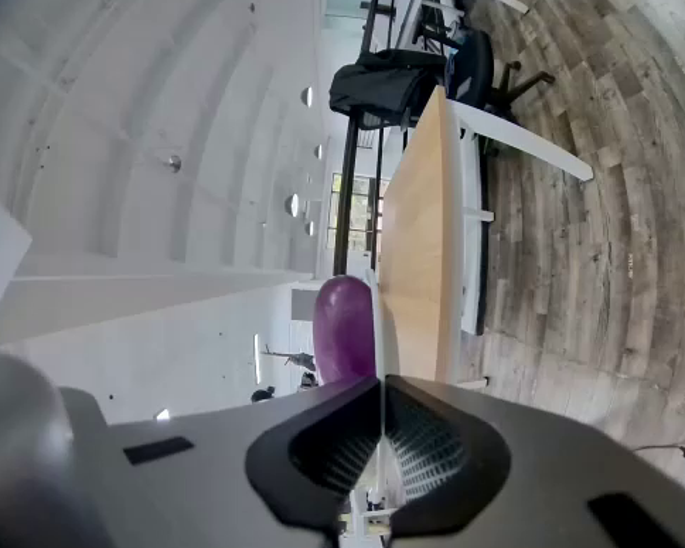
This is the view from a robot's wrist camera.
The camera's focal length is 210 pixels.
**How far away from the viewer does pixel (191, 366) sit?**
332 centimetres

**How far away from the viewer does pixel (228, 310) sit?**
472 centimetres

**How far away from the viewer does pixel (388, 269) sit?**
93 centimetres

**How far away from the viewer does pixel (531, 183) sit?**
89 centimetres

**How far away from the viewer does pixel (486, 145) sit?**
121 centimetres

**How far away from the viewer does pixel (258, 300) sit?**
570 centimetres

